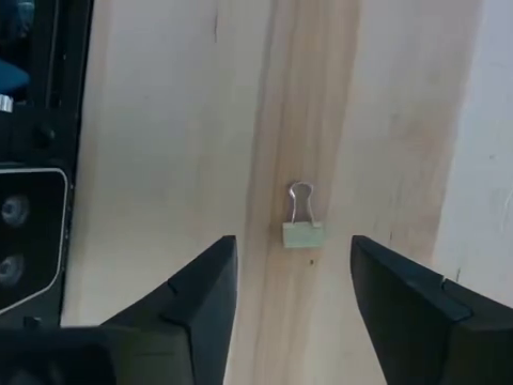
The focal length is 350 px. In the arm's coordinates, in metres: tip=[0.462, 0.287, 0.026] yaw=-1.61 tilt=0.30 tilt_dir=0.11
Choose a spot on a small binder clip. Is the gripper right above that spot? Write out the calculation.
Small binder clip: pixel (301, 227)
Spot straight below the gripper: (299, 237)
Gap right in the image: about 0.002 m
Gap up in the image: about 0.004 m
Image right, in the arm's axes = (cos(yaw), sin(yaw)) = (cos(-1.61), sin(-1.61)) = (-0.039, -0.999)
Image up, in the arm's axes = (-sin(yaw), cos(yaw)) = (0.999, -0.039)
Move = gap right * image right + gap up * image up = 0.002 * (-0.039, -0.999) + 0.004 * (0.999, -0.039) = (0.004, -0.002) m
Target = tip + move = (0.462, 0.287) + (0.004, -0.002) = (0.466, 0.285) m
Length of the move = sqrt(0.004^2 + (-0.002)^2) = 0.004 m
Lined up (within 0.02 m)? 0.004 < 0.02, so yes
